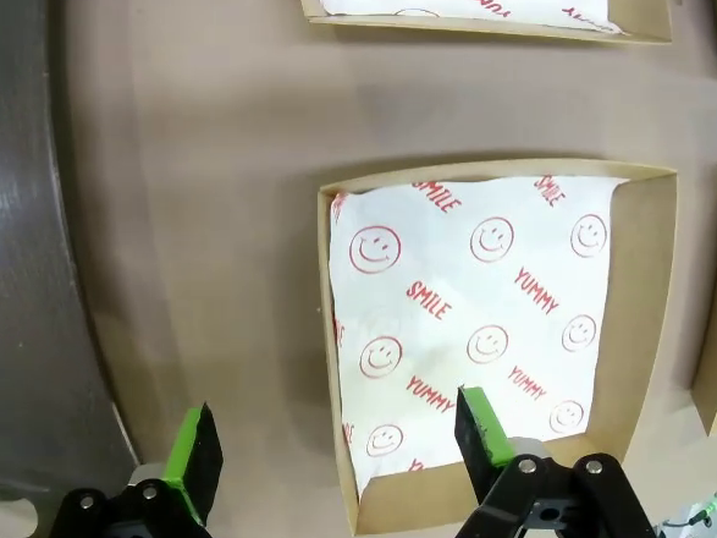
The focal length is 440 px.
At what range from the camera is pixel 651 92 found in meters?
0.15

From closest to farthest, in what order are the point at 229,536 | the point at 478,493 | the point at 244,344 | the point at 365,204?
the point at 478,493
the point at 365,204
the point at 244,344
the point at 229,536

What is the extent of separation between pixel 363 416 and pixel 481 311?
0.06m

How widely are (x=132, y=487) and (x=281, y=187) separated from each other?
0.10m

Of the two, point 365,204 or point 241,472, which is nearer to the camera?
point 365,204

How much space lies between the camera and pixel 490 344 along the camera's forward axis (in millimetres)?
176

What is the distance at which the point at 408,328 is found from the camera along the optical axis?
0.552ft

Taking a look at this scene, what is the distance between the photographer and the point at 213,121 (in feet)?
0.46

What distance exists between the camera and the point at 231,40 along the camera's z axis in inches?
5.23

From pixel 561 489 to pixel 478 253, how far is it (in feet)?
0.31

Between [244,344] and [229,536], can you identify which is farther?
[229,536]

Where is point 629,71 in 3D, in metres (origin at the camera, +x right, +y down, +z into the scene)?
(0.114, -0.082, 0.148)

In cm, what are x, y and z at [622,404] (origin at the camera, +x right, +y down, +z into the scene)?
(12.2, 6.2, 17.2)

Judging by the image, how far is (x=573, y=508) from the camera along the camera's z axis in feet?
0.28

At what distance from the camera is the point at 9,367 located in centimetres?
15.5

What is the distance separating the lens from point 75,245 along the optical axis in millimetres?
146

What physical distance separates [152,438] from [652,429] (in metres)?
0.27

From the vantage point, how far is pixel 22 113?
126 millimetres

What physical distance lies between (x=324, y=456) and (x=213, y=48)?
171 mm

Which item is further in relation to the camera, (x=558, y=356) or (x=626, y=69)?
(x=558, y=356)

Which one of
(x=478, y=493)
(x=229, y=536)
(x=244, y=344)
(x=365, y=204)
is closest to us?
(x=478, y=493)

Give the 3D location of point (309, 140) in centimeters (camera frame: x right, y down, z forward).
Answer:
(-1.7, -4.4, 14.6)

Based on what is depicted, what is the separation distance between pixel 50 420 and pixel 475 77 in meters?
0.23
